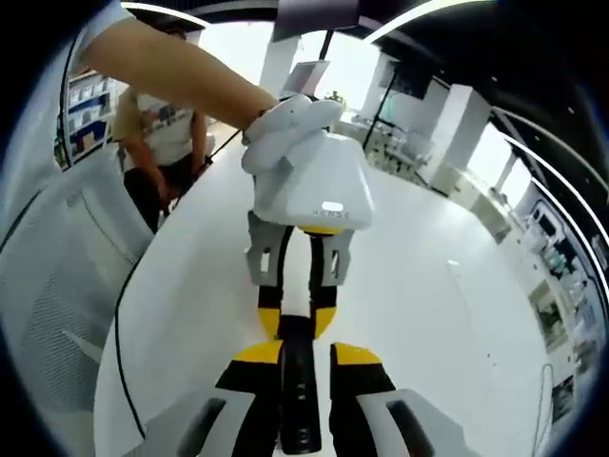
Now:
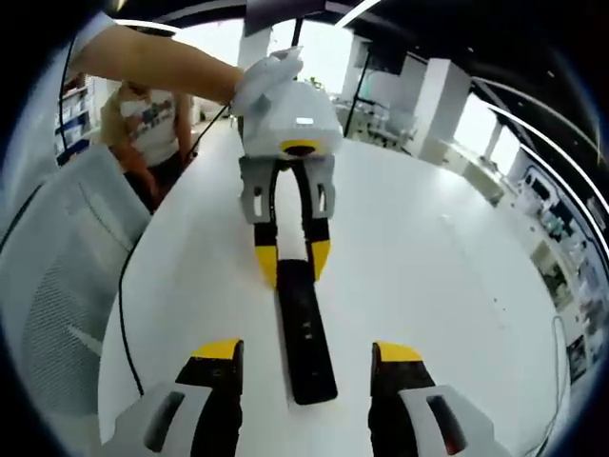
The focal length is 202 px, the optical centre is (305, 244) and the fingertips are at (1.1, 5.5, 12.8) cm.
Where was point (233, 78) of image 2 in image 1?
[253, 103]
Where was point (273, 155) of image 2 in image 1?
[288, 225]
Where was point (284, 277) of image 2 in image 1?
[284, 333]
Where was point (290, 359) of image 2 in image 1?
[283, 414]
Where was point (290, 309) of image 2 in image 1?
[286, 369]
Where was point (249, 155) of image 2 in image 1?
[261, 218]
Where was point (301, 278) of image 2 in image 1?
[300, 334]
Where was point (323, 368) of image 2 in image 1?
[311, 424]
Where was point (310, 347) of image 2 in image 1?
[302, 407]
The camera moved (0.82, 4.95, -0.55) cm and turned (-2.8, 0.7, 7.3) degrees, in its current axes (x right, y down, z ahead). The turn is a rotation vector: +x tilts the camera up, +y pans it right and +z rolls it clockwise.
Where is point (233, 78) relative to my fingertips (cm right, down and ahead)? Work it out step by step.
In image 1: (253, 103)
Lens distortion: too large to triangulate
Depth by eye: about 15.9 cm
Right of the camera: about -8.1 cm
Down from the camera: about -18.9 cm
Offset = (right, down, depth) - fingertips = (-8.1, -18.9, 15.9) - (1.1, 5.5, 12.8) = (-9.2, -24.4, 3.1) cm
Between the fingers? no
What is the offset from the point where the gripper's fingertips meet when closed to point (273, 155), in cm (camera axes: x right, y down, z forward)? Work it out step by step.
In image 1: (288, 225)
Lens distortion: too large to triangulate
Depth by eye: about 15.7 cm
Right of the camera: about -2.7 cm
Down from the camera: about -7.5 cm
Offset = (right, down, depth) - fingertips = (-2.7, -7.5, 15.7) - (1.1, 5.5, 12.8) = (-3.8, -13.0, 2.9) cm
Between the fingers? no
